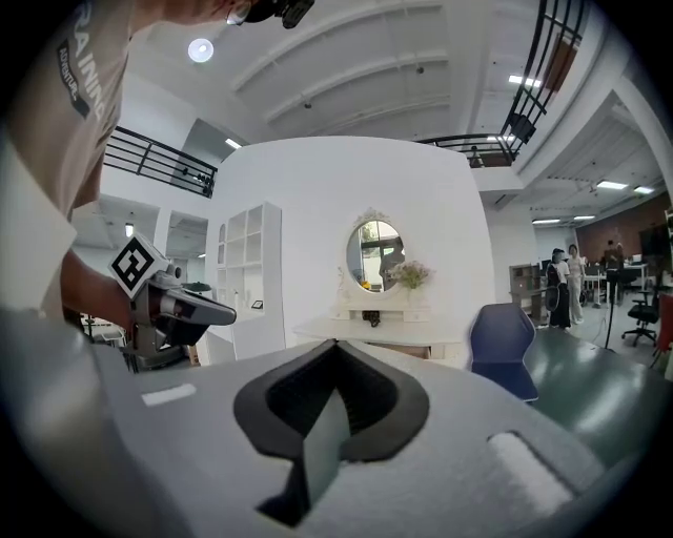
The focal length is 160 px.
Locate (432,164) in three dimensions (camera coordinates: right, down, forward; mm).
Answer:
(780, -812, 1035)

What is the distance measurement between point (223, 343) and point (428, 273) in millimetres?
1670

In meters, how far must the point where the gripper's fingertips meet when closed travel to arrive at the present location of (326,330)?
0.881

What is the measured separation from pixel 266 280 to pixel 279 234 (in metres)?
0.513

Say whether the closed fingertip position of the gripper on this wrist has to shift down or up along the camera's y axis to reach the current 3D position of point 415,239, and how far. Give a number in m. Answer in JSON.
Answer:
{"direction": "up", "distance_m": 0.244}

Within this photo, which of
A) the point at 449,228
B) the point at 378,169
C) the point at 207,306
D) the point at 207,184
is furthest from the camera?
the point at 207,184

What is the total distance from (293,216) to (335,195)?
497 millimetres

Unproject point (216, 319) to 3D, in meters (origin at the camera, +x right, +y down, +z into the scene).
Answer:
(-0.172, 0.079, 0.191)

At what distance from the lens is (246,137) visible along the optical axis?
9.497 ft

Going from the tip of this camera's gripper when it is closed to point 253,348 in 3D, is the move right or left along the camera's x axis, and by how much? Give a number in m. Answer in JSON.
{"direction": "left", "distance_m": 0.698}

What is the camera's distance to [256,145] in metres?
2.098

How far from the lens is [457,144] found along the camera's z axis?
2108mm

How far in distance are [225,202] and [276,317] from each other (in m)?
2.192

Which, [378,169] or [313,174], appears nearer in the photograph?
[378,169]

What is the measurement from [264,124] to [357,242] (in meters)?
4.642

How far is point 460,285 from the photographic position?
3.064 feet

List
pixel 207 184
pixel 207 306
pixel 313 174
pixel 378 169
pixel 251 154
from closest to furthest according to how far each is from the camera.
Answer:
pixel 207 306
pixel 378 169
pixel 313 174
pixel 251 154
pixel 207 184

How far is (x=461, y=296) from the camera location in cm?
92.6

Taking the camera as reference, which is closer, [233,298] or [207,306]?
[207,306]

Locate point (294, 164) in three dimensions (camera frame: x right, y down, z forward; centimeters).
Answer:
(-47.1, -117.5, 164.0)

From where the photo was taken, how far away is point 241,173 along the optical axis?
2161 millimetres

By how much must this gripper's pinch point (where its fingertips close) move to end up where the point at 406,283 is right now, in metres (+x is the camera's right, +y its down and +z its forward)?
(0.470, 0.064, 0.878)

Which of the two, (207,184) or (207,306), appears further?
(207,184)

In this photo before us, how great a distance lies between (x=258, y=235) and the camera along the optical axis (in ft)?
4.879

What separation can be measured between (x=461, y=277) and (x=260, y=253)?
66.77 inches

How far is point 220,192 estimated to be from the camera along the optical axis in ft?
7.979

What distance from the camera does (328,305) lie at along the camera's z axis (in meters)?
1.341
